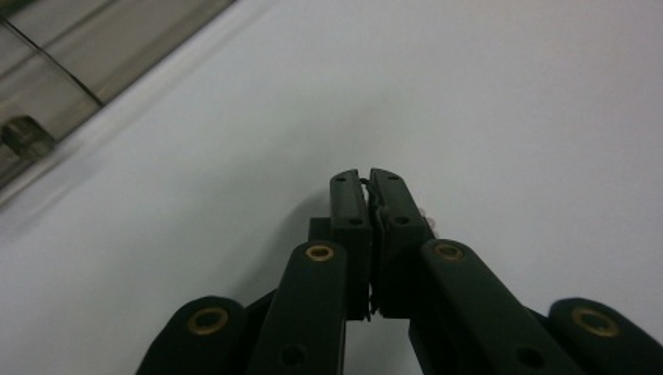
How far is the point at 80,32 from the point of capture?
0.468 ft

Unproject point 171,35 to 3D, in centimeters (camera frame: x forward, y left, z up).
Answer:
(13.4, 6.4, 6.1)

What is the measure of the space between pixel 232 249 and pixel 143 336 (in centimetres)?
3.6

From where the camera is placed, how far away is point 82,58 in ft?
0.452

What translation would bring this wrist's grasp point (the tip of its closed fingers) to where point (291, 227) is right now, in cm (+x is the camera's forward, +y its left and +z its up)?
(0.2, 2.3, -0.6)

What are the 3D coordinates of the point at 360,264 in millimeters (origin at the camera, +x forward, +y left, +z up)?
(78, -7, -18)

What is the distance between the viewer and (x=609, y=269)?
4.47 inches

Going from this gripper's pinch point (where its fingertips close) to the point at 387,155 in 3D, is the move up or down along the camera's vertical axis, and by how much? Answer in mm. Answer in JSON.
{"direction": "up", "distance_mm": 19}

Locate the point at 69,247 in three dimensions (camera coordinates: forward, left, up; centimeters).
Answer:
(11.1, 8.7, -2.0)

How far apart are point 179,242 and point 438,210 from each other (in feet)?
0.293

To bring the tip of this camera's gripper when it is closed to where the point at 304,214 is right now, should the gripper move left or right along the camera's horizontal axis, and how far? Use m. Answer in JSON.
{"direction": "left", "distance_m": 0.019}

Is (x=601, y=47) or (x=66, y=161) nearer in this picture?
(x=66, y=161)

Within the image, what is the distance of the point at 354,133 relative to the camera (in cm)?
12.9

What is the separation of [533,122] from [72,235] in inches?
6.80

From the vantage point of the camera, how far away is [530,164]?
12.6cm

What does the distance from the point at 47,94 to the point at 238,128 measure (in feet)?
0.253

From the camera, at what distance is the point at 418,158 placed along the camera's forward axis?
12.6 cm

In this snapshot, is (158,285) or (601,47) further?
(601,47)

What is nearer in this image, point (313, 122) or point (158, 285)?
point (158, 285)

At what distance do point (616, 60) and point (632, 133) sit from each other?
0.119ft

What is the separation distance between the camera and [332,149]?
12.6cm

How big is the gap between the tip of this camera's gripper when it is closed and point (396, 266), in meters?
0.038

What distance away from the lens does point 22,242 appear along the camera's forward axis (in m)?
0.111

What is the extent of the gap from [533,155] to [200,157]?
0.409ft

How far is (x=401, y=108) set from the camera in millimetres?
134
